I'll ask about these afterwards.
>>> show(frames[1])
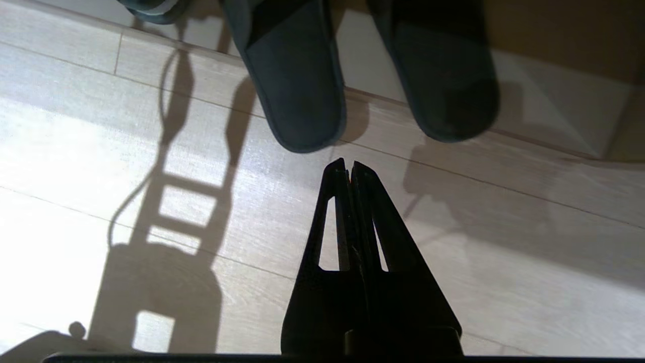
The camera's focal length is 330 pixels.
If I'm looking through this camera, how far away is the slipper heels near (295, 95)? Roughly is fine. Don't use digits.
Thirty-one centimetres
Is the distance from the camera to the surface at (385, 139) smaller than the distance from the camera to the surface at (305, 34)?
No
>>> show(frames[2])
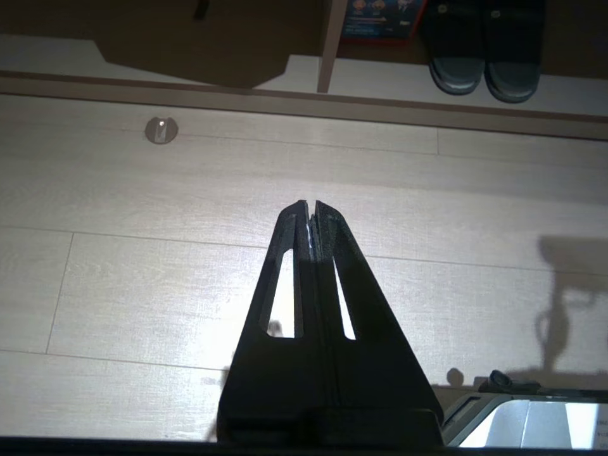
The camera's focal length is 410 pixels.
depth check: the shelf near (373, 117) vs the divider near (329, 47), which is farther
The shelf
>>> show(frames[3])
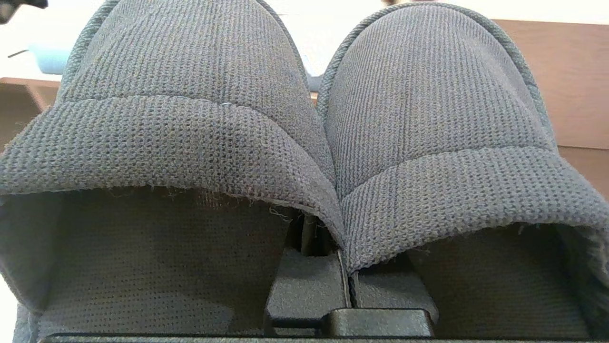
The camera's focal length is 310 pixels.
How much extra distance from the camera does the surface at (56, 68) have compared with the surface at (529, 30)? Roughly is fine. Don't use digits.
Fifteen centimetres
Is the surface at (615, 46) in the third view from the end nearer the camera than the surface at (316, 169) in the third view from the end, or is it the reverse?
The surface at (615, 46) in the third view from the end
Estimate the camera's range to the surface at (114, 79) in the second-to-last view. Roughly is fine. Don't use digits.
Sixty-seven centimetres
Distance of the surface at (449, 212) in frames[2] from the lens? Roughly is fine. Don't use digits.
Seventy-three centimetres
